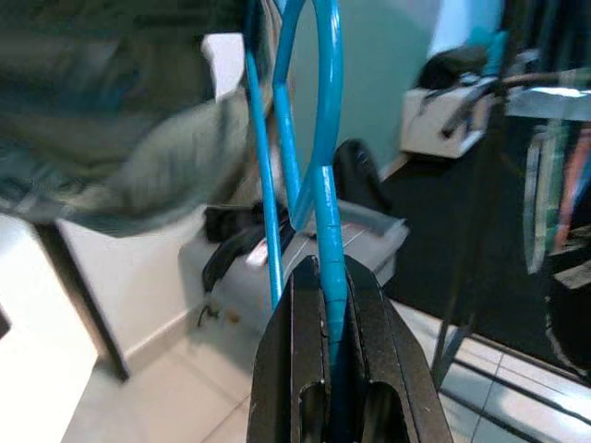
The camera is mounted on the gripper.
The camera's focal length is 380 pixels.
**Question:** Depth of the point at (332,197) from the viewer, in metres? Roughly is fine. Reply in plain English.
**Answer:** The point at (332,197) lies at roughly 0.09 m from the camera.

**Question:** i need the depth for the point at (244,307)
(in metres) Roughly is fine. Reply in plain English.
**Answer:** The point at (244,307) is at a depth of 0.92 m.

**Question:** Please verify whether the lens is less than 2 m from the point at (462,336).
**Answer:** yep

